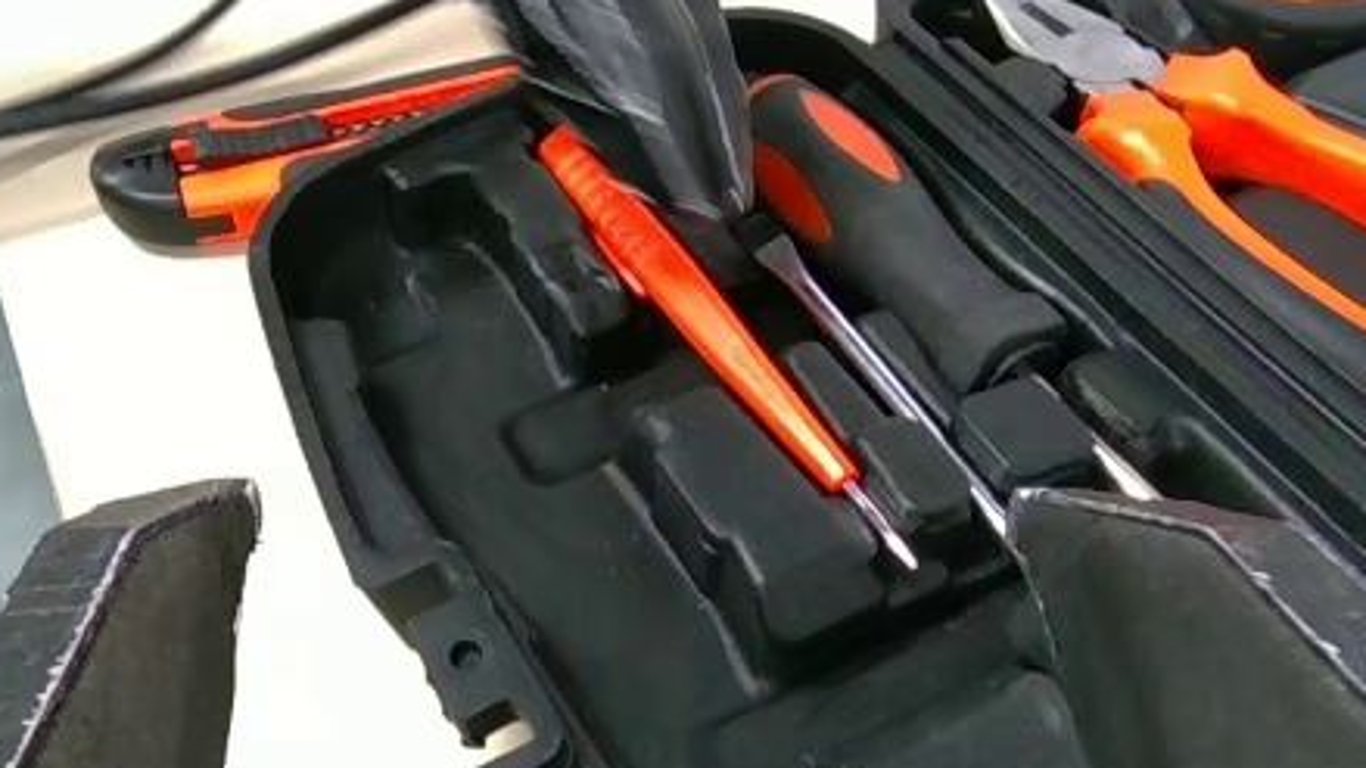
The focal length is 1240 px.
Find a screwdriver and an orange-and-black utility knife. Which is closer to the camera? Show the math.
Screwdriver: at (835, 181), depth ≈ 24.1 cm
Orange-and-black utility knife: at (191, 188), depth ≈ 27.2 cm
Comparison: 24.1 < 27.2
Closer: screwdriver
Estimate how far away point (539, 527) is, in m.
0.221
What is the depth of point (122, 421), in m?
0.255
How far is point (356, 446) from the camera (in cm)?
21.7
